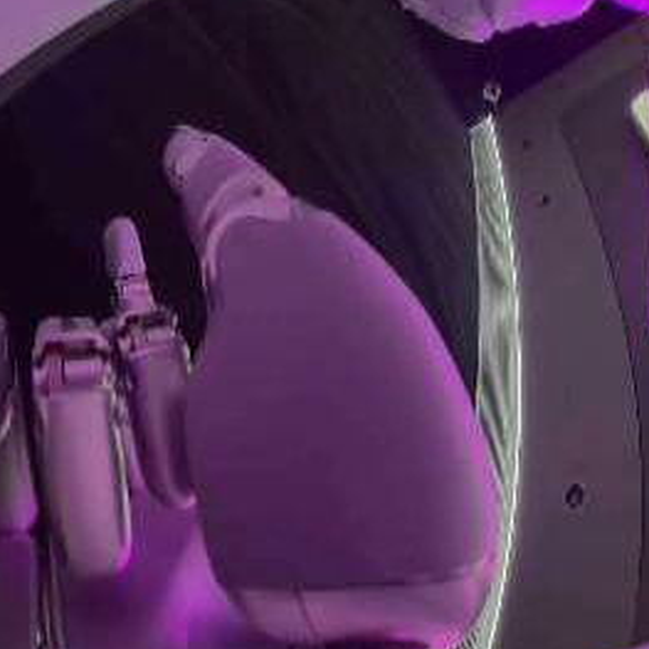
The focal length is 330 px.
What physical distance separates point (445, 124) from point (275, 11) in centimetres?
147.9

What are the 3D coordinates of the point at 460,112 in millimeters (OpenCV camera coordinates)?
(1191, -1322, 2486)

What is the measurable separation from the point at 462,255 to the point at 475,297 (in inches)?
7.79

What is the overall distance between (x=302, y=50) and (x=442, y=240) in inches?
38.82

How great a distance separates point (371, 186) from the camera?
1254mm

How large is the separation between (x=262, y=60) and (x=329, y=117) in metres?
0.30

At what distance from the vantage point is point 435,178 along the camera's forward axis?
1746 millimetres

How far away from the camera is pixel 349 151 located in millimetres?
1183

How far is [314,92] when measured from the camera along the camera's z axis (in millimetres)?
1099

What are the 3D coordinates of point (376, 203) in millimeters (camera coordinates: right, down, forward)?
(208, -361, 1254)

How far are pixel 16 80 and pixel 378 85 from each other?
163.4cm

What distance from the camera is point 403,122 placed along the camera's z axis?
1600 mm

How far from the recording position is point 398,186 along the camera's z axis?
1413 millimetres

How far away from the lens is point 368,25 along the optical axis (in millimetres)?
1593

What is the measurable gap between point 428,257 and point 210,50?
1.12m

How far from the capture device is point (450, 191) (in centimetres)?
187.6

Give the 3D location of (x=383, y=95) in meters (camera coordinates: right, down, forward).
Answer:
(0.336, -0.875, 1.501)

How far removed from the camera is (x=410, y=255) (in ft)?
4.53
